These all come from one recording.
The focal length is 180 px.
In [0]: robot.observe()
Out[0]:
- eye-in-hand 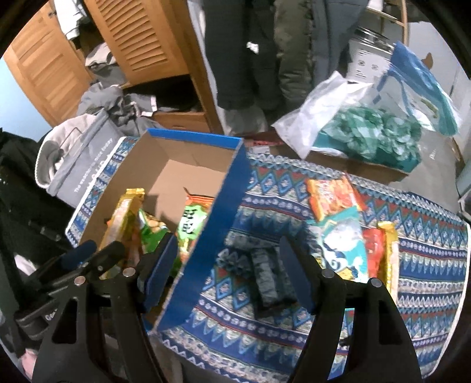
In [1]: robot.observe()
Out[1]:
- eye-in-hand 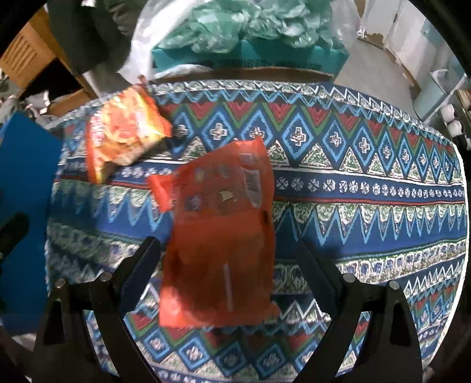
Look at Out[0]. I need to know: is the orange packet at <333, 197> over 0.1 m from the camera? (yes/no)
Yes.

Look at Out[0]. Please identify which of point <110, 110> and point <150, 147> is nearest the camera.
point <150, 147>

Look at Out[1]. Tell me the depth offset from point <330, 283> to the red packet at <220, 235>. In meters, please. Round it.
Something like 0.05 m.

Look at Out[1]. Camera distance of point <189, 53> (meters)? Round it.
About 0.22 m from the camera.

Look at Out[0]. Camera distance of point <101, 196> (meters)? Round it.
Around 0.29 m.

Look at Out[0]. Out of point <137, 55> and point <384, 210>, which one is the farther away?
Point <137, 55> sits farther back.

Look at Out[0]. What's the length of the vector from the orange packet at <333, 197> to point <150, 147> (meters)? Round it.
That's roughly 0.38 m.

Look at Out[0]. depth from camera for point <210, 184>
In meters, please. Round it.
Approximately 0.37 m.

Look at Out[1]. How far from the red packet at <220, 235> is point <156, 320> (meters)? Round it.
~0.11 m

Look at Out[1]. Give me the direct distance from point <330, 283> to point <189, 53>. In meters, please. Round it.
Roughly 0.31 m.

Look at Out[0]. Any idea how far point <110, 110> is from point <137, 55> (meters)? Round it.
About 0.31 m.

